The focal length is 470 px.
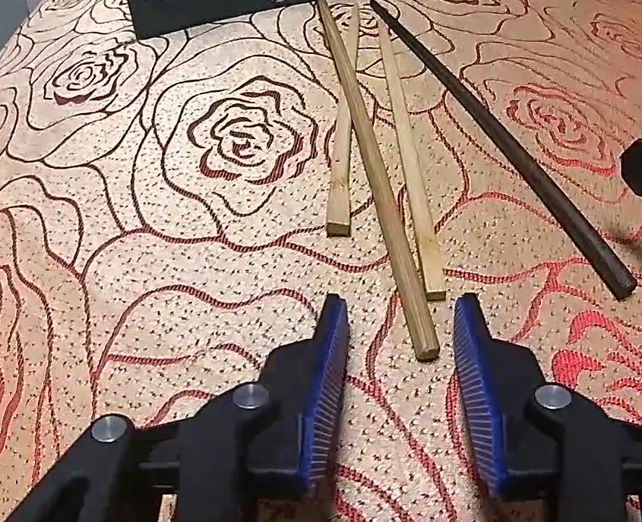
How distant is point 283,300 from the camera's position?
5.58 inches

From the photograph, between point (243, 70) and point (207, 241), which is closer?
point (207, 241)

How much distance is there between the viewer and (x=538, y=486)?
63mm

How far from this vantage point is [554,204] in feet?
0.503

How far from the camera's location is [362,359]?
0.127 metres

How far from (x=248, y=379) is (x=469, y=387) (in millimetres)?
60

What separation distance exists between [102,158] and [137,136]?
2.0cm

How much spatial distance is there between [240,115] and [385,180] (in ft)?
0.264

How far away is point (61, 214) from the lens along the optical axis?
6.83 inches

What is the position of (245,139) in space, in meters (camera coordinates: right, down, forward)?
(-0.033, -0.050, 0.193)

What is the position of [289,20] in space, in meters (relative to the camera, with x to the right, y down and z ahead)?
(-0.024, -0.152, 0.271)

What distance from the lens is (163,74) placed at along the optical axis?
0.781 feet

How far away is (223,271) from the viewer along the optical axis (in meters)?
0.151

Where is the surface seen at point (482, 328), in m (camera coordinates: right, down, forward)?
(0.037, 0.017, 0.104)

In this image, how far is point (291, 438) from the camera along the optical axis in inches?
3.03

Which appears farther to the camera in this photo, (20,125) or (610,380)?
(20,125)

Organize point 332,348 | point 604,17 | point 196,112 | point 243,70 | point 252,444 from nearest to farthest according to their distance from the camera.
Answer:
point 252,444
point 332,348
point 196,112
point 243,70
point 604,17

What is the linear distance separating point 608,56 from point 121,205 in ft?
0.914

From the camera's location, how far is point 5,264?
0.159m

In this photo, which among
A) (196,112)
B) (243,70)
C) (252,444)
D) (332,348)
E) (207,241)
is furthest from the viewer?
(243,70)

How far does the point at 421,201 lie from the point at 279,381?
9.2 cm

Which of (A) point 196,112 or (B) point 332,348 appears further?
(A) point 196,112

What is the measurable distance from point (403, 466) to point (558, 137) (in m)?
0.151
